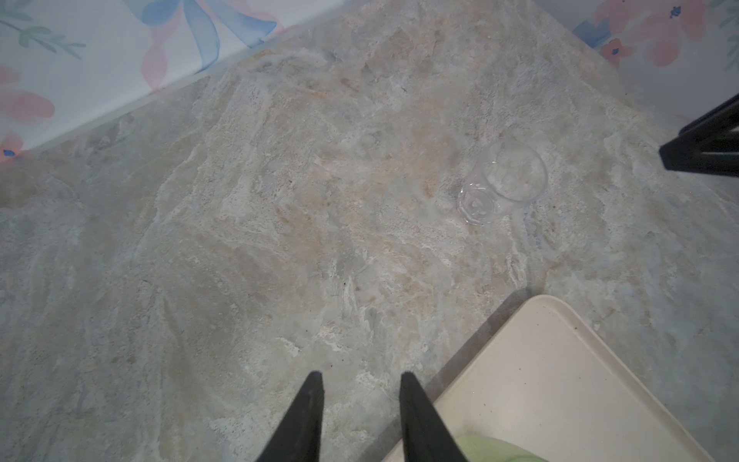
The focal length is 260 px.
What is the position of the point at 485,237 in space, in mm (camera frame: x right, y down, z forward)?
(139, 1, 295)

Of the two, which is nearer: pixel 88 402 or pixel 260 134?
pixel 88 402

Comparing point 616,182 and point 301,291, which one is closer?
point 301,291

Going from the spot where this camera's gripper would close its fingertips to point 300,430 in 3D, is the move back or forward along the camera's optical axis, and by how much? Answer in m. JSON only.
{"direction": "back", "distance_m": 0.028}

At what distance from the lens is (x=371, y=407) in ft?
0.762

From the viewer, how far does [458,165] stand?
32.4 centimetres

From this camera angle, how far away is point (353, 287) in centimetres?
26.6

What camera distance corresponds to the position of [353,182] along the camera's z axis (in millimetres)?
305

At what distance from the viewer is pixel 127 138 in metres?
0.301

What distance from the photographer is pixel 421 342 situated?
0.253 metres

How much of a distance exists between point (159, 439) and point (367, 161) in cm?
31.4

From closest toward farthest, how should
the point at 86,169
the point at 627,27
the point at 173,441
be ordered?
the point at 173,441 → the point at 86,169 → the point at 627,27

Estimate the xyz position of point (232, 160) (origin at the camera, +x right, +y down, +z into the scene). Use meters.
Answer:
(-0.153, -0.082, 0.302)

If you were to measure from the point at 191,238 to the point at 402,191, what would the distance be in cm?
23.3

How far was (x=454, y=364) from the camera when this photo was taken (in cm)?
24.9

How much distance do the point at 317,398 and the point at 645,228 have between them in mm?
429

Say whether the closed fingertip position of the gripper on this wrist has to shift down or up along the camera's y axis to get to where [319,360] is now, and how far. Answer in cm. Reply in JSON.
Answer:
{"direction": "down", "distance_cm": 5.8}

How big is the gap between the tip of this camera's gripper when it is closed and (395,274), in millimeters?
183

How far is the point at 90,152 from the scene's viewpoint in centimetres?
29.2

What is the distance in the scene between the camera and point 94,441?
8.30 inches

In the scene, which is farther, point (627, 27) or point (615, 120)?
point (627, 27)

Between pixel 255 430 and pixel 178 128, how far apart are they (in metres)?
0.318

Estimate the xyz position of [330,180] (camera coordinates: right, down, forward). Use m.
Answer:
(-0.040, -0.060, 0.303)

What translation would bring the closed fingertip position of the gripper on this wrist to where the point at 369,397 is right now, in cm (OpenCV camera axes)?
(0.6, 8.6, 14.1)

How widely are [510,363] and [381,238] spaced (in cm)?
16.9

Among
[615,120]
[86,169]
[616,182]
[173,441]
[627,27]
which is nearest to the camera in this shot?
[173,441]

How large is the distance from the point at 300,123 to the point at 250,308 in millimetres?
213
